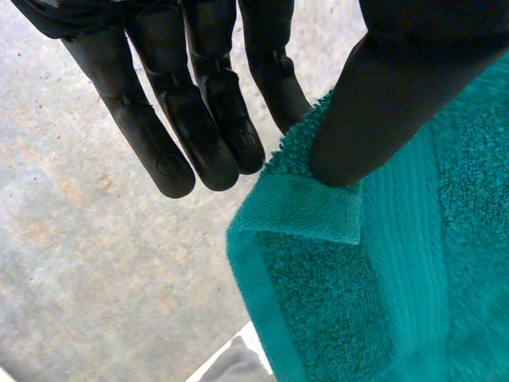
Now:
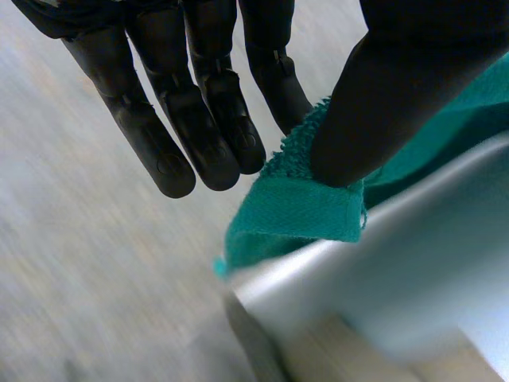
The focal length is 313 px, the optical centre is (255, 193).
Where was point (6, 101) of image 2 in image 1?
[43, 209]
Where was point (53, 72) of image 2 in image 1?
[75, 181]
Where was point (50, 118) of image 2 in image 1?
[78, 216]
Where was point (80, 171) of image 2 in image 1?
[106, 251]
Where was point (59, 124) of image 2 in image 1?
[85, 219]
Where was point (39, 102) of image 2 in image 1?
[68, 205]
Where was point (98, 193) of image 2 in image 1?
[121, 265]
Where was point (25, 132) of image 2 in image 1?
[61, 229]
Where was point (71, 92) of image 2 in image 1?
[91, 194]
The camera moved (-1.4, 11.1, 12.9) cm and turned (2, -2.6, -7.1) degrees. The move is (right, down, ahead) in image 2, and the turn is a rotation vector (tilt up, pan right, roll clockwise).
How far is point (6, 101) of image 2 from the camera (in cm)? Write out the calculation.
Match in image 1: (43, 209)
Lens distortion: small
Corrected for the turn = (43, 209) rotated by (-2, 2.6, 7.1) degrees = (62, 195)
Disparity in y = 195 − 101 = 94 px
Pixels from centre = 195 − 193 = 2 px
Depth = (focal length × move down − pixels from centre × move ahead) / disparity = (313 × 11.1 − 2 × 12.9) / 94 = (3474.3 − 25.8) / 94 = 3448.5 / 94 = 36.7 cm
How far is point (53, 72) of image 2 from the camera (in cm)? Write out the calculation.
Match in image 1: (75, 181)
Lens distortion: small
Corrected for the turn = (75, 181) rotated by (-2, 2.6, 7.1) degrees = (96, 171)
Disparity in y = 171 − 72 = 99 px
Pixels from centre = 171 − 193 = -22 px
Depth = (focal length × move down − pixels from centre × move ahead) / disparity = (313 × 11.1 − (-22) × 12.9) / 99 = (3474.3 − (-283.8)) / 99 = 3758.1 / 99 = 38.0 cm
